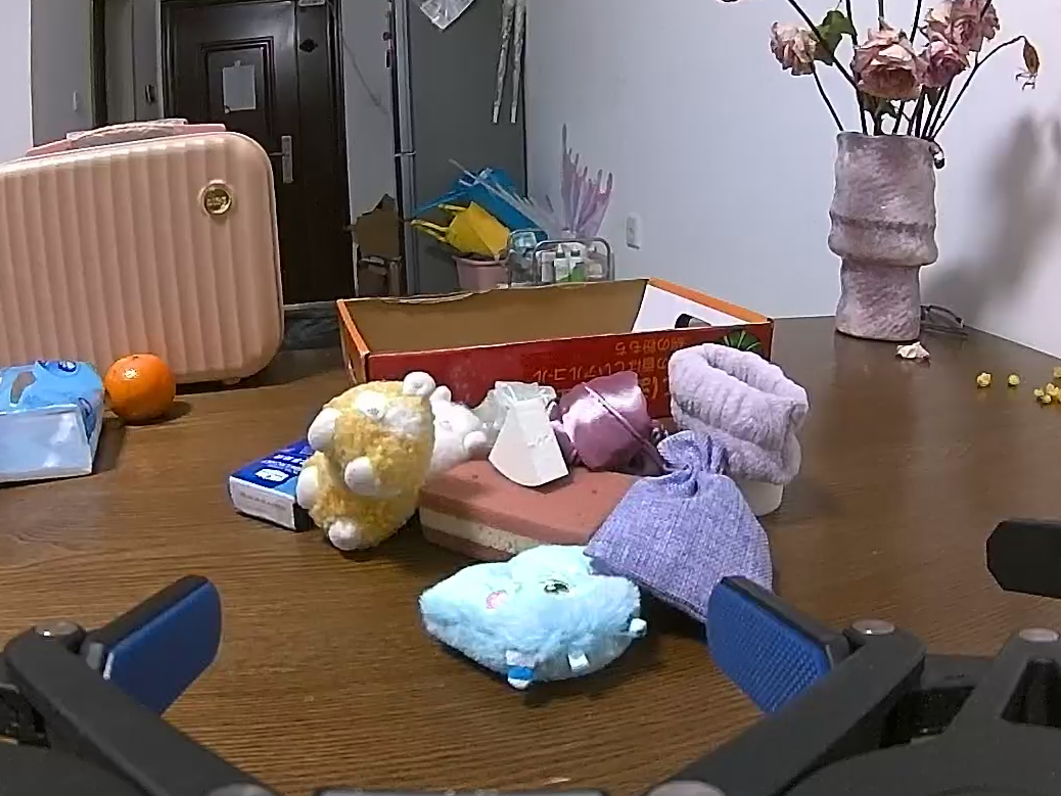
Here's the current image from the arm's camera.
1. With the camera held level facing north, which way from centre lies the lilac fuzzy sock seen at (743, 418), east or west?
east
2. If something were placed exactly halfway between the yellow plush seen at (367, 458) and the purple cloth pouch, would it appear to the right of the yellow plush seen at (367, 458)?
yes
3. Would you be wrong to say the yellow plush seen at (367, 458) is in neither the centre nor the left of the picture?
yes
